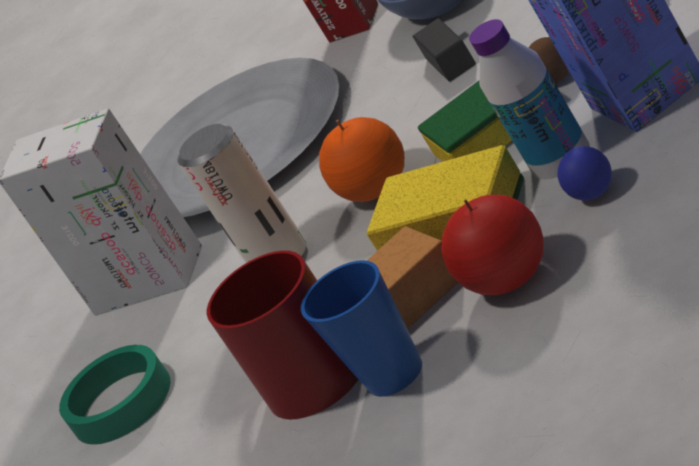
What's the distance from my viewpoint to the mug seen at <278, 336> in meters? Leave out the unit.
2.27
What's the distance from my viewpoint to the plate seen at <258, 116> in meters? Leave out the unit.
2.73
What's the distance from my viewpoint to the point at <191, 177> in meters? Leave out the unit.
2.45
What's the distance from my viewpoint to the box seen at <100, 212> in meters? Leave out the unit.
2.53
What's the distance from my viewpoint to the point at <478, 290> in meters? Leave out the unit.
2.29
What's the distance from my viewpoint to the point at <370, 196> in meters? Leave out the unit.
2.50
Depth of the point at <475, 135> from the viewer in meters? Leave out the unit.
2.46
How far away from the viewer does the point at <597, 34> sit in meters? Leave out the unit.
2.35
